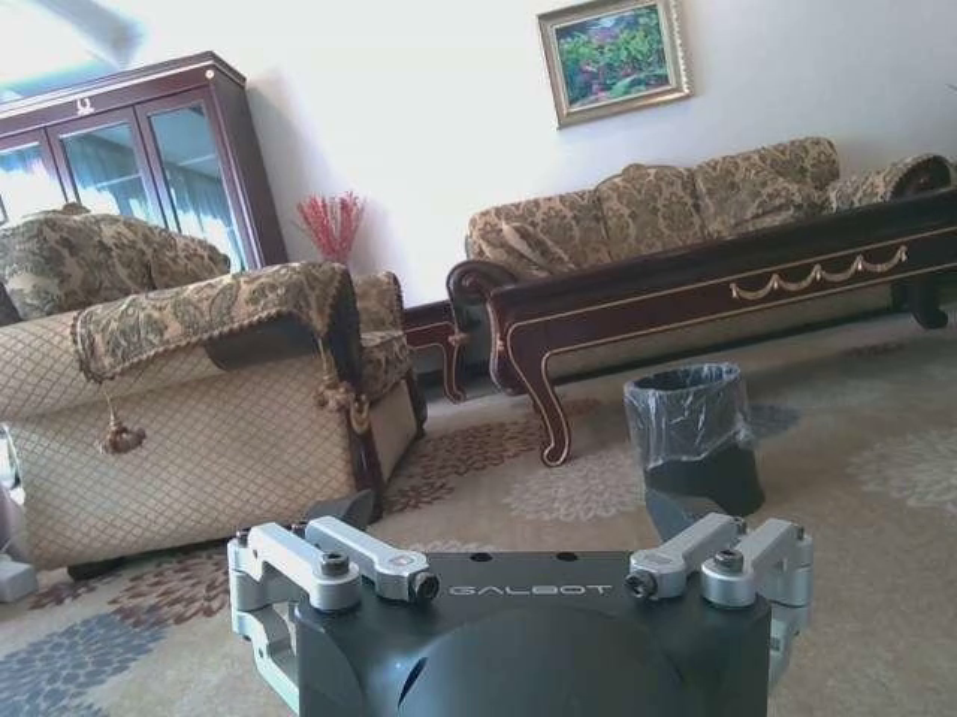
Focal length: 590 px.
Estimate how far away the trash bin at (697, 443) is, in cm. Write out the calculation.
Physical span ≈ 20.1 cm
Opposite edges: (638, 454), (751, 434)
Span in the image = √((751 - 638)² + (454 - 434)²) = 115 px
Distance = focal length · physical span / span in the image = 590 · 20.1 / 115 = 103.1 cm
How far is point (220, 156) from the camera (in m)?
3.194
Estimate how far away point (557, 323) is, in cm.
157.2
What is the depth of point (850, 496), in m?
1.069
